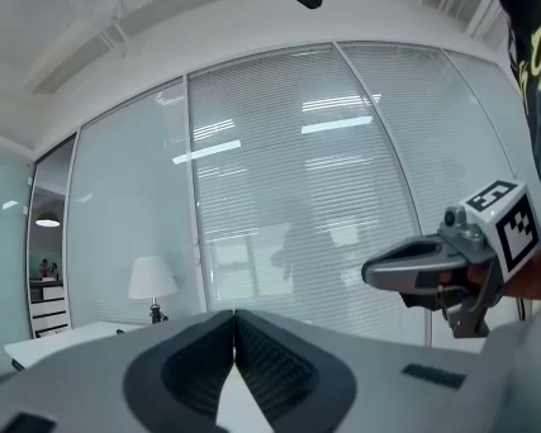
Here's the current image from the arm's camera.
lens-to-point (133, 290) distance ... 51.6 cm
depth separation point (352, 284) to point (79, 136) ... 23.7 cm
depth reading for point (398, 205) ... 71.5 cm
distance from camera to point (229, 282) ... 71.6 cm
